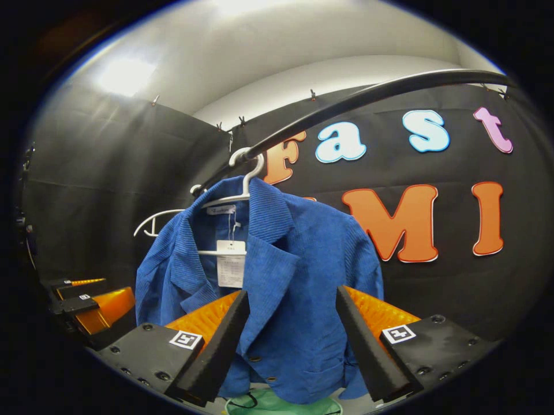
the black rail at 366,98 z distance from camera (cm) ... 12.9
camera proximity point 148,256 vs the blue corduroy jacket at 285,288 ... blue corduroy jacket at 285,288
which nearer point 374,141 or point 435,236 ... point 435,236
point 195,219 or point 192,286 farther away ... point 195,219
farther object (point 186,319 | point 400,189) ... point 400,189
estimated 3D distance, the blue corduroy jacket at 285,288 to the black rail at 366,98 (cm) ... 26.8
